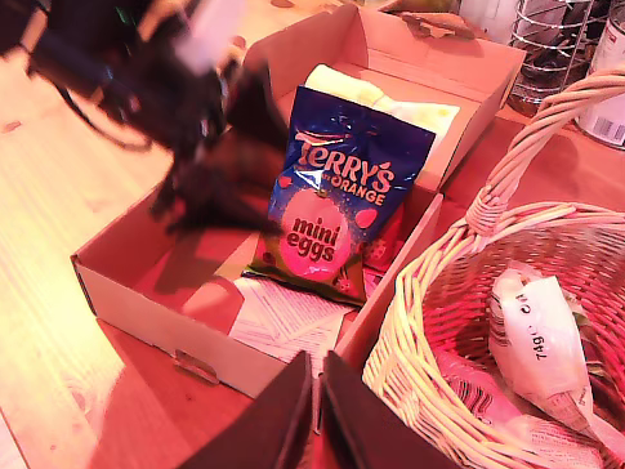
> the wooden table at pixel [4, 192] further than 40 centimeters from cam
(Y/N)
Y
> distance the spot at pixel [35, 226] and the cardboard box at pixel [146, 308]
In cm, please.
19.4 centimeters
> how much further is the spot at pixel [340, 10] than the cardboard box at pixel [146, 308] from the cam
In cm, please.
25.0 centimeters
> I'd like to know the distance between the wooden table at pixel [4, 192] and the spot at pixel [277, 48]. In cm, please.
28.5 centimeters
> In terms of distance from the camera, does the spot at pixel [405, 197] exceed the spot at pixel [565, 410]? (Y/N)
Y
